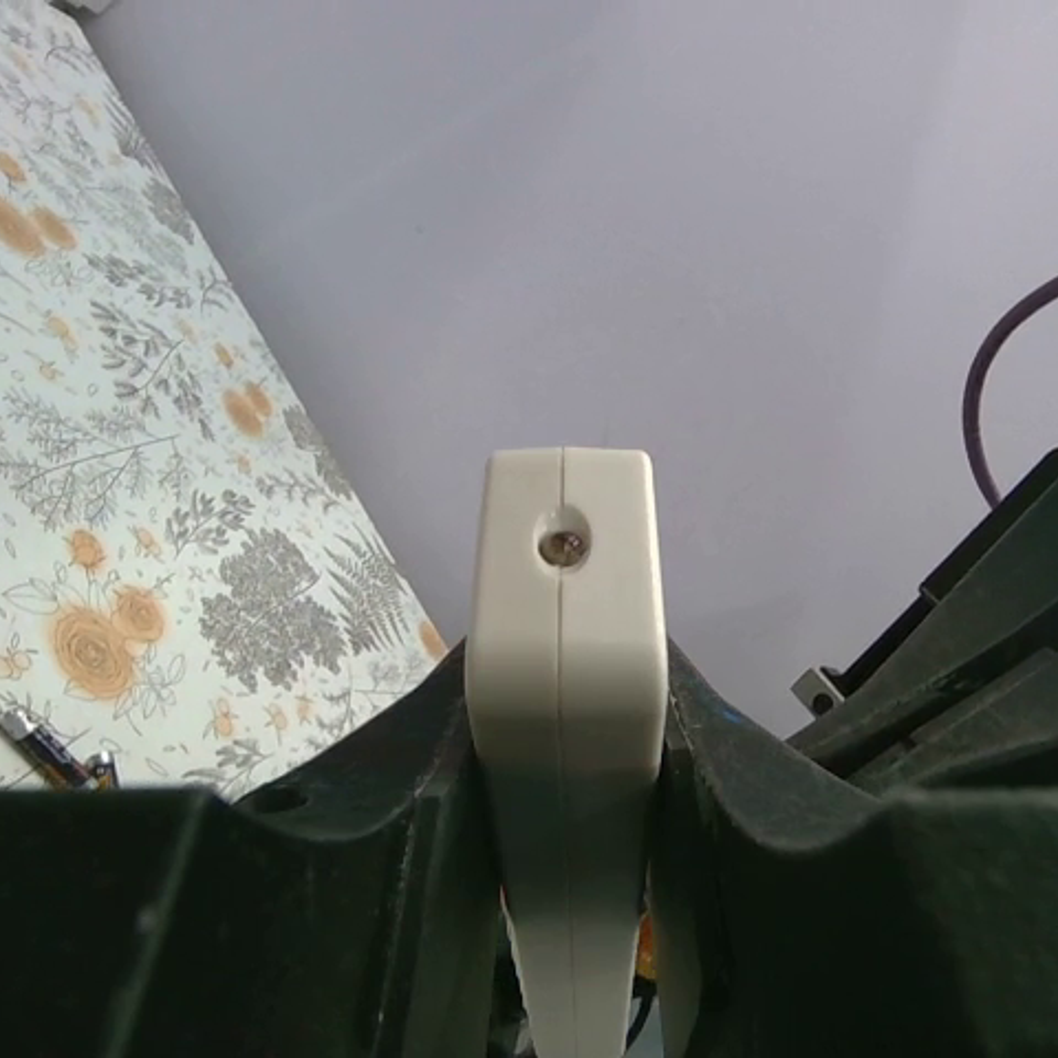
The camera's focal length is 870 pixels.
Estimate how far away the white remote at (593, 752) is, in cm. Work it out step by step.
Real span: about 1.8 cm
Edges: (477, 752), (660, 752)
Span in pixels = 660 - 477 = 183 px
Depth = focal length * real span / span in pixels = 870 * 1.8 / 183 = 8.6 cm
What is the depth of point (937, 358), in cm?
71.7
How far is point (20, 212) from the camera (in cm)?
48.9
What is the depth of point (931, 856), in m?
0.033
